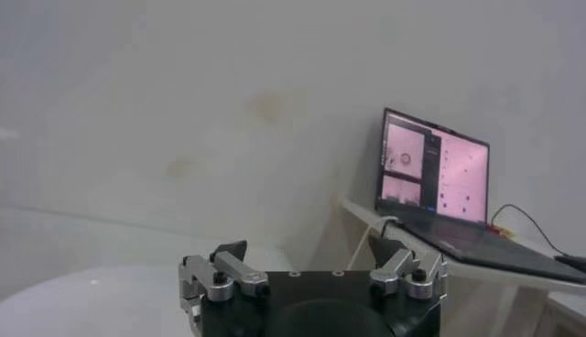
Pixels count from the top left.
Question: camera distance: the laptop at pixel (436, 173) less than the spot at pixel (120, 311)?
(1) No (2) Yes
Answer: (1) No

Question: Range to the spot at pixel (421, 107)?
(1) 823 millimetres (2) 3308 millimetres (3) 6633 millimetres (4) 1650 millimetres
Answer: (1) 823 millimetres

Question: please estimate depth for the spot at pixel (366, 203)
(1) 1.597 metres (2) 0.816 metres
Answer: (2) 0.816 metres

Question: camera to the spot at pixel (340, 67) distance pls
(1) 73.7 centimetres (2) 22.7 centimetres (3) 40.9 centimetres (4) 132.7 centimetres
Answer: (1) 73.7 centimetres

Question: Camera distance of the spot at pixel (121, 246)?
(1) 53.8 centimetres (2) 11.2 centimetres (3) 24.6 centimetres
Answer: (1) 53.8 centimetres

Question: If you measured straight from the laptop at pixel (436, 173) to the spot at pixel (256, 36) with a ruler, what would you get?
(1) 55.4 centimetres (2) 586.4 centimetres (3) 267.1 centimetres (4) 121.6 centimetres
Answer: (1) 55.4 centimetres

